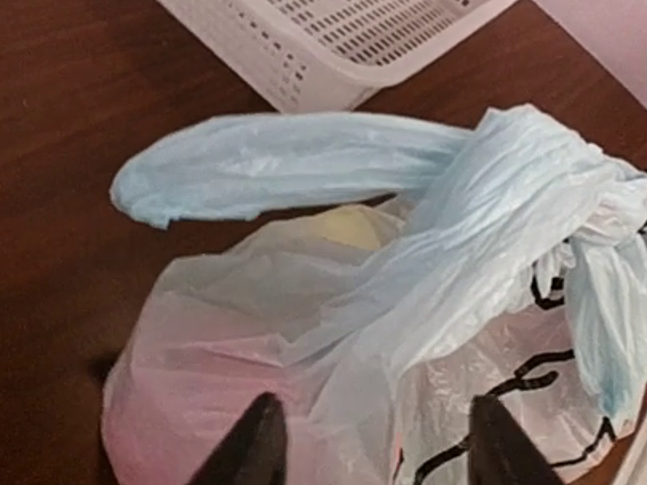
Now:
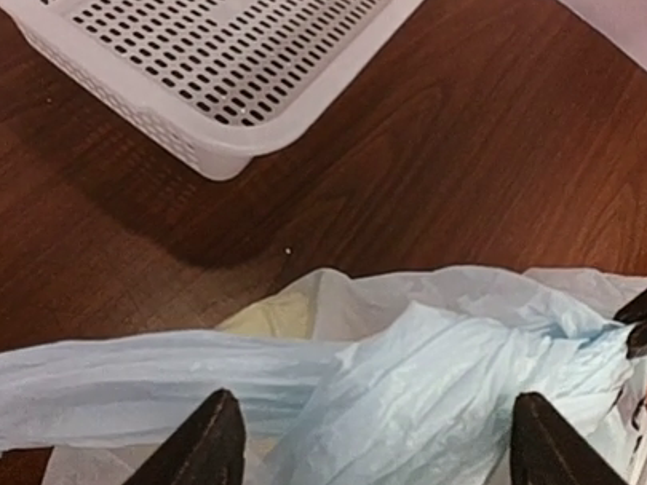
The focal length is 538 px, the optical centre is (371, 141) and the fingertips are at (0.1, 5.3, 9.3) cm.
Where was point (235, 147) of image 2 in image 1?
[352, 75]
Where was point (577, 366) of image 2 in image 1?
[623, 184]
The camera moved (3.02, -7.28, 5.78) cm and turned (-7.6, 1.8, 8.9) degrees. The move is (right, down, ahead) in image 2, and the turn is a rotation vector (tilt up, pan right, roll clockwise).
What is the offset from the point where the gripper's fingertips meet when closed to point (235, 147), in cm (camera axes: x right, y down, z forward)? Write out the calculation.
Same point in image 1: (352, 75)
Lens distortion: small
Corrected for the turn = (352, 75) rotated by (7.6, -1.8, -8.9) degrees = (319, 6)
Disparity in y = 6 - 147 = -141 px
Pixels from centre = 6 - 141 = -135 px
Depth = (focal length × move down - pixels from centre × move ahead) / disparity = (538 × (-7.28) - (-135) × 5.78) / (-141) = (-3916.64 - (-780.3)) / (-141) = -3136.34 / (-141) = 22.2 cm
Right of the camera ≈ -5.8 cm
Down from the camera ≈ 0.2 cm
From the fingertips = (right, down, depth) - fingertips = (-5.8, 0.2, 22.2) - (0.1, 5.3, 9.3) = (-5.9, -5.1, 12.9) cm
Between the fingers? no
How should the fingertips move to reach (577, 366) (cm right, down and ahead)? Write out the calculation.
Same point in image 1: (623, 184)
Lens distortion: too large to triangulate
Estimated depth ≈ 11.2 cm
Right of the camera ≈ 4.8 cm
Down from the camera ≈ 5.2 cm
From the fingertips = (right, down, depth) - fingertips = (4.8, 5.2, 11.2) - (0.1, 5.3, 9.3) = (4.7, -0.1, 1.9) cm
Between the fingers? no
